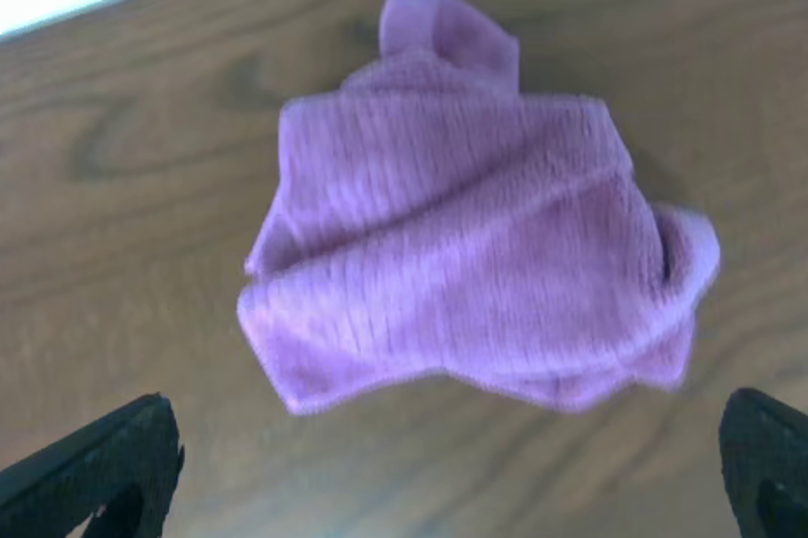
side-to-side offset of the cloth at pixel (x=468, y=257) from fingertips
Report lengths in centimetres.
Right by 1.2 cm.
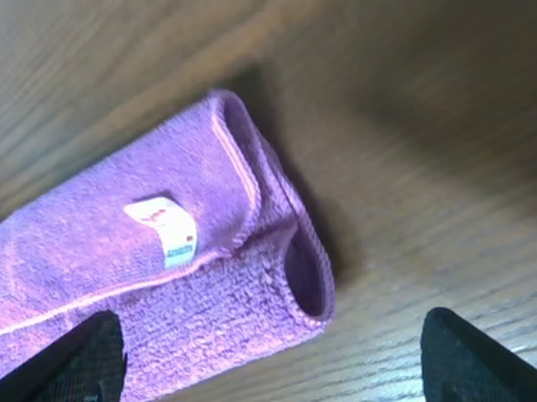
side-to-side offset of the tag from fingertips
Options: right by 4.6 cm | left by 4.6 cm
left by 4.6 cm
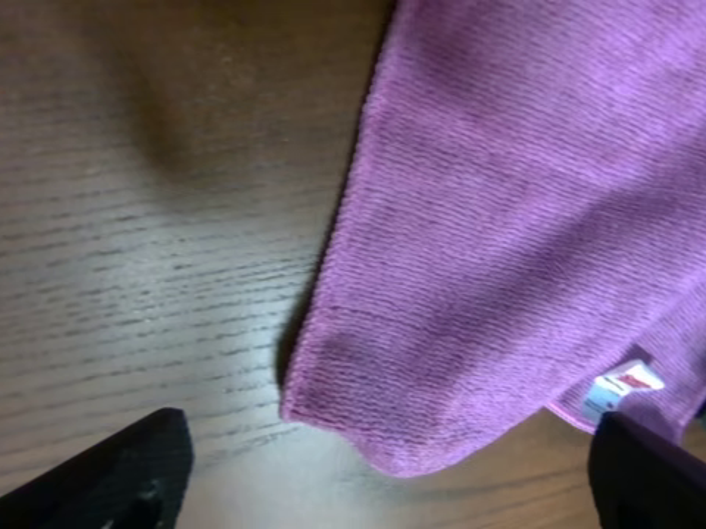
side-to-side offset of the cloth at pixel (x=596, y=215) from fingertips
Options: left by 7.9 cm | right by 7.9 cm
right by 7.9 cm
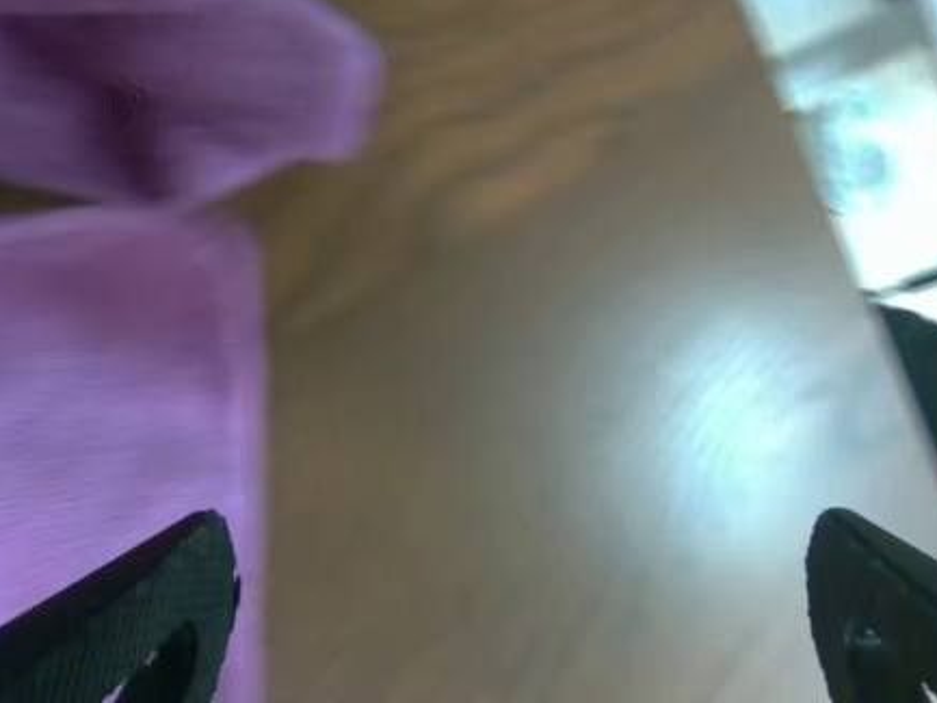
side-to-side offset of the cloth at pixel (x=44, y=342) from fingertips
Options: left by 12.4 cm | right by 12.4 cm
left by 12.4 cm
